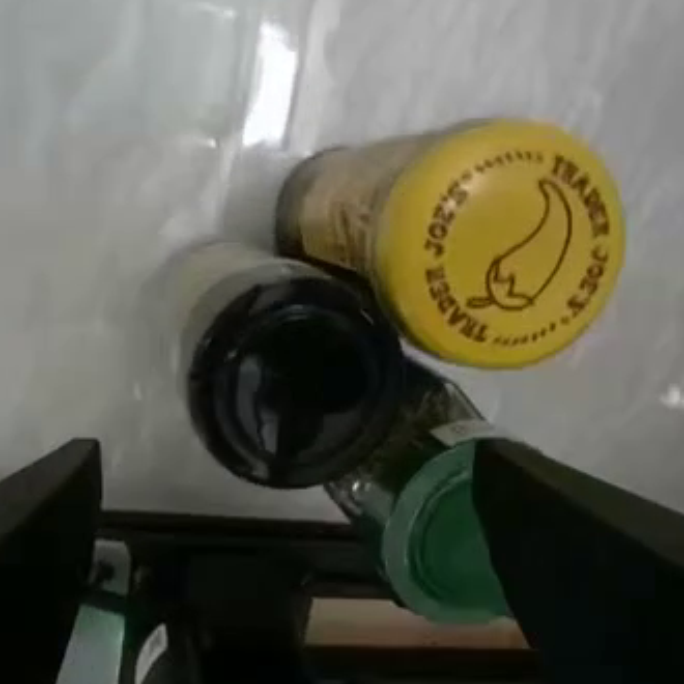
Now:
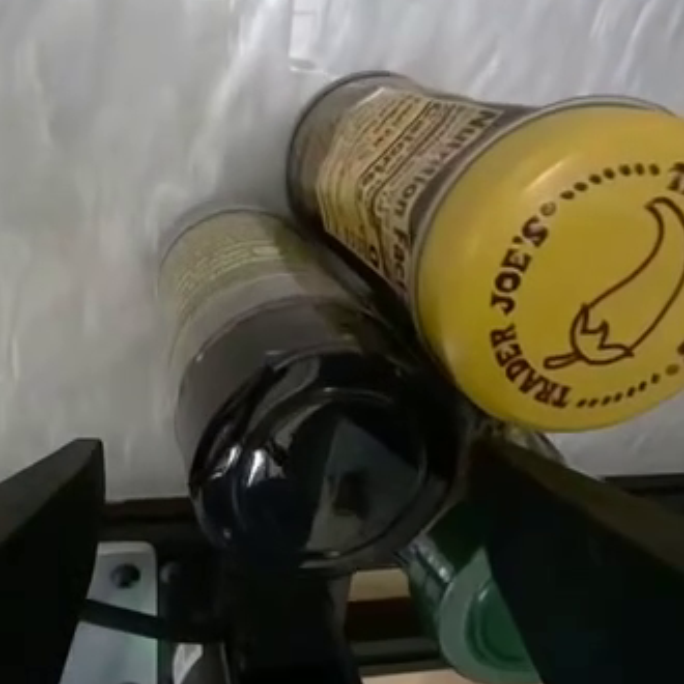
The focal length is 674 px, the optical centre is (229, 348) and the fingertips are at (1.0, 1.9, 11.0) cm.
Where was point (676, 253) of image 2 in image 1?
[560, 224]
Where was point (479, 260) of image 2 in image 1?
[417, 213]
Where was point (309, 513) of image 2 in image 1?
[281, 416]
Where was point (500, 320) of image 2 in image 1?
[432, 262]
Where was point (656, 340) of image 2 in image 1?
[550, 294]
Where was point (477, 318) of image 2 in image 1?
[416, 260]
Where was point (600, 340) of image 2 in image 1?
[508, 289]
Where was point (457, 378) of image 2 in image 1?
[404, 319]
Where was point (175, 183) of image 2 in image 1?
[181, 222]
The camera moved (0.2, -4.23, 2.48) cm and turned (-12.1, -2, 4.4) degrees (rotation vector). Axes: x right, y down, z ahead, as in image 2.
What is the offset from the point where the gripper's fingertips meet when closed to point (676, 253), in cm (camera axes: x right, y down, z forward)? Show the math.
Same point in image 1: (560, 224)
Lens distortion: small
Corrected for the turn = (560, 224) rotated by (12.1, 2, -4.4) degrees = (597, 35)
Parallax in y = 35 − 253 = -218 px
Pixels from centre = 35 − 348 = -313 px
Depth = (focal length × move down − pixels from centre × move ahead) ÷ parallax = (674 × (-4.23) − (-313) × 2.48) ÷ (-218) = (-2851.02 − (-776.24)) ÷ (-218) = -2074.78 ÷ (-218) = 9.5 cm
Right of the camera = (x − centre x) × depth ÷ focal length = (676 − 229) × 9.5 ÷ 674 = 6.3 cm
Down from the camera = (y − centre y) × depth ÷ focal length = (253 − 348) × 9.5 ÷ 674 = -1.3 cm
Offset = (right, down, depth) − fingertips = (6.3, -1.3, 9.5) − (1.0, 1.9, 11.0) = (5.3, -3.2, -1.5) cm
Between the fingers? no
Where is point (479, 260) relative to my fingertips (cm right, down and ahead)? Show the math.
Same point in image 1: (417, 213)
Lens distortion: small
Corrected for the turn = (417, 213) rotated by (12.1, 2, -4.4) degrees = (440, 37)
Parallax in y = 37 − 260 = -223 px
Pixels from centre = 37 − 348 = -311 px
Depth = (focal length × move down − pixels from centre × move ahead) ÷ parallax = (674 × (-4.23) − (-311) × 2.48) ÷ (-223) = (-2851.02 − (-771.28)) ÷ (-223) = -2079.74 ÷ (-223) = 9.3 cm
Right of the camera = (x − centre x) × depth ÷ focal length = (479 − 229) × 9.3 ÷ 674 = 3.4 cm
Down from the camera = (y − centre y) × depth ÷ focal length = (260 − 348) × 9.3 ÷ 674 = -1.2 cm
Offset = (right, down, depth) − fingertips = (3.4, -1.2, 9.3) − (1.0, 1.9, 11.0) = (2.4, -3.1, -1.7) cm
Between the fingers? no
